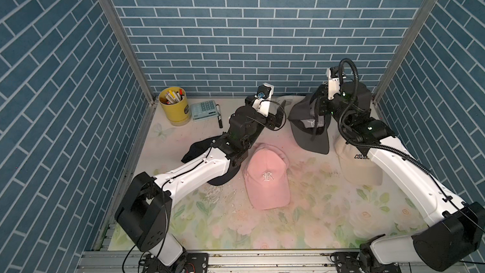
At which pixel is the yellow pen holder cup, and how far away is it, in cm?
(175, 105), 100.3 cm
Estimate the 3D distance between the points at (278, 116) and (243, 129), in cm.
15.2
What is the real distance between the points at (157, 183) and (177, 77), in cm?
80.9
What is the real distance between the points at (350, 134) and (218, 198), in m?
0.559
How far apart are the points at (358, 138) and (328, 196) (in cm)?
43.6
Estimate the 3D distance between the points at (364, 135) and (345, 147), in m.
0.469
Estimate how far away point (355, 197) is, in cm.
90.7
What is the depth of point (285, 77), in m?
1.175
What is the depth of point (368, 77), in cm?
118.0
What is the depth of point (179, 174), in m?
0.493
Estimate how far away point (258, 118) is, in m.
0.683
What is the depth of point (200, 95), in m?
1.266
